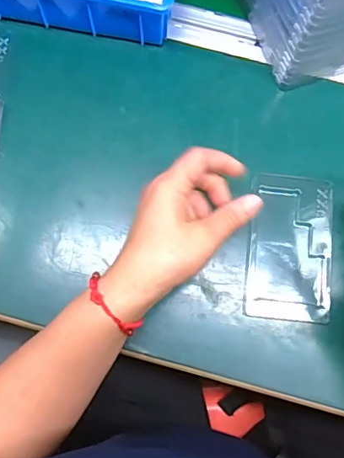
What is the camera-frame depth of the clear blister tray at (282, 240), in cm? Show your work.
Edge pixels: (297, 177), (285, 320)
Actual span across the line of sight: about 12.9 cm
Span in pixels = sqrt((297 - 285)^2 + (320 - 177)^2) = 144 px
Focal length: about 480 px
Distance = focal length * actual span / span in pixels = 480 * 12.9 / 144 = 43.0 cm
